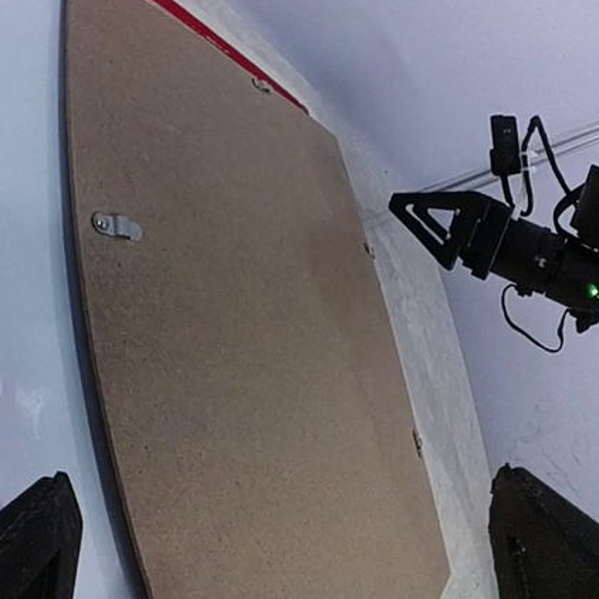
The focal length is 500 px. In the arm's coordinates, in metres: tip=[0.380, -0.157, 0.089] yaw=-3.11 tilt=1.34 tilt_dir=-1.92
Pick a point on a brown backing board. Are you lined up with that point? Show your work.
Brown backing board: at (271, 474)
Spot straight below the gripper: (85, 521)
Error right in the picture ~ 0.091 m
Error up in the picture ~ 0.035 m
Picture right, in the arm's axes = (cos(yaw), sin(yaw)) = (cos(-3.11), sin(-3.11)) = (-1.000, -0.032)
Picture up, in the arm's axes = (-sin(yaw), cos(yaw)) = (0.032, -1.000)
Move = error right * picture right + error up * picture up = 0.091 * (-1.000, -0.032) + 0.035 * (0.032, -1.000) = (-0.090, -0.038) m
Goal = tip + move = (0.380, -0.157) + (-0.090, -0.038) = (0.290, -0.195) m
Distance to move = sqrt((-0.090)**2 + (-0.038)**2) = 0.098 m
Lined up (within 0.02 m)? 0.098 >= 0.02, so no
